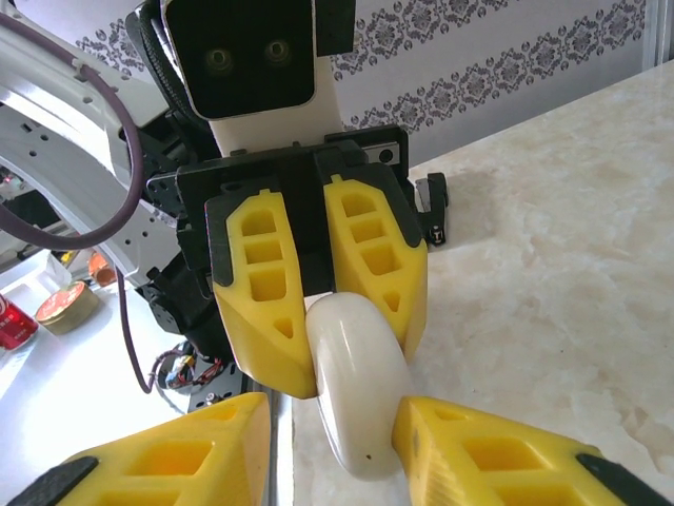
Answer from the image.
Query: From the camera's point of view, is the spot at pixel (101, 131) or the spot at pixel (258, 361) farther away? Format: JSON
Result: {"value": "spot at pixel (101, 131)"}
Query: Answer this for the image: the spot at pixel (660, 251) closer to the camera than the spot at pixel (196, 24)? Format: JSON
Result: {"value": false}
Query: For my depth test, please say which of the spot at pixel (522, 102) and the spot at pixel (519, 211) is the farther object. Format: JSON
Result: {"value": "spot at pixel (522, 102)"}
